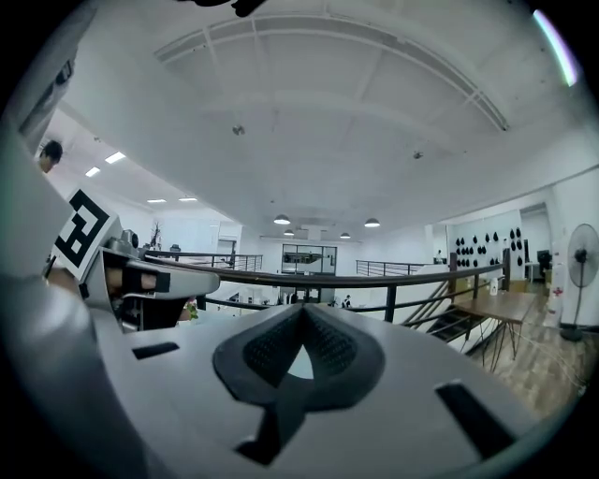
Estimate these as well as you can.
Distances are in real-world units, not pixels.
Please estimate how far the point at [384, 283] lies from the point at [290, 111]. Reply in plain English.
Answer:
Around 2.92 metres.
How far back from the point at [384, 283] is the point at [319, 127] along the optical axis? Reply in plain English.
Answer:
Looks like 1.46 metres.
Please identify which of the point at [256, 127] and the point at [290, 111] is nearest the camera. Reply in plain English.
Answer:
The point at [290, 111] is closer.
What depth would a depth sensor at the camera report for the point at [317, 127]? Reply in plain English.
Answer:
2.36 metres.
